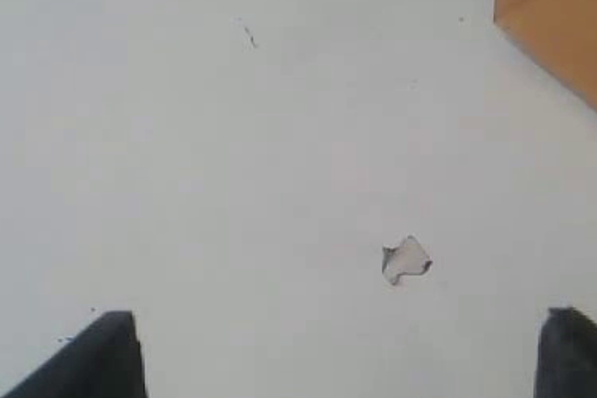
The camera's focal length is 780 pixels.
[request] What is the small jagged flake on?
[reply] A pale, flat surface
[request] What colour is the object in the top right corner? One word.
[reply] Brown
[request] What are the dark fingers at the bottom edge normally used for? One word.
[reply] Gripping
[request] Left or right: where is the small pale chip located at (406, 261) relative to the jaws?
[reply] right
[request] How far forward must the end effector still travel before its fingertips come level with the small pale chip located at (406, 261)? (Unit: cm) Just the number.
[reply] 18.8
